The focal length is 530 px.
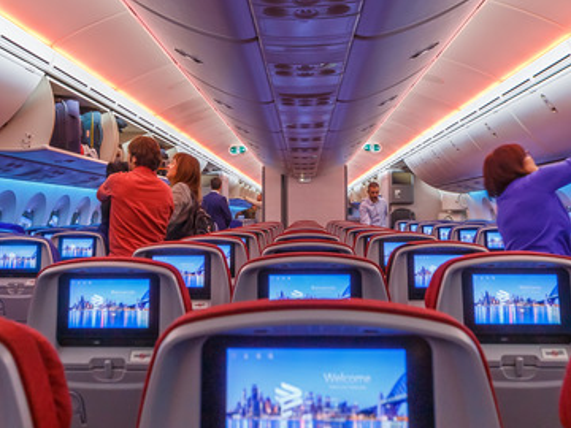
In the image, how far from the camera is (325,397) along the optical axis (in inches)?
52.6

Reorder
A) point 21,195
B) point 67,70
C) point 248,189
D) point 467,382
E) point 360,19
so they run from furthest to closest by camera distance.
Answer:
point 248,189 → point 21,195 → point 67,70 → point 360,19 → point 467,382

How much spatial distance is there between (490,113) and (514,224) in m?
7.03

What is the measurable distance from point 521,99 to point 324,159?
25.0ft

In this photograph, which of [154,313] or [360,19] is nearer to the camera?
[154,313]

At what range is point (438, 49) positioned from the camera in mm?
5315

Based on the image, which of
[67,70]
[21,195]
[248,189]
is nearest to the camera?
[67,70]

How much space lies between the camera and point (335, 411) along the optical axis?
1.33 metres

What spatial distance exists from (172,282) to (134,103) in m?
8.70

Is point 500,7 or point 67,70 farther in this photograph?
point 67,70

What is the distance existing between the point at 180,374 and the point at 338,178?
19920 millimetres

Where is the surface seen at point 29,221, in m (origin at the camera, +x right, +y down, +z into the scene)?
(-6.79, 0.16, 14.32)

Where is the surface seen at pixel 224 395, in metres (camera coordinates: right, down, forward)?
(-0.15, 0.45, 1.35)

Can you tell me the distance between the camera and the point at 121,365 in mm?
2736

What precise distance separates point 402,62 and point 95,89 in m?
5.38

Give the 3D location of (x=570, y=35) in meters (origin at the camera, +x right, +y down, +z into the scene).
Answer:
(3.64, -2.29, 6.57)

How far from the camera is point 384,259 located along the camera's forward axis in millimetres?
5224

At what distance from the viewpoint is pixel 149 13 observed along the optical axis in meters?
3.92

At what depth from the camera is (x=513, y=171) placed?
3685 mm

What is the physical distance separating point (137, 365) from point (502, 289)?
75.7 inches

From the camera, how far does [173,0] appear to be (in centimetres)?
347

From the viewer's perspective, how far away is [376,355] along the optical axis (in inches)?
51.9

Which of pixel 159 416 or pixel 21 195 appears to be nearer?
pixel 159 416
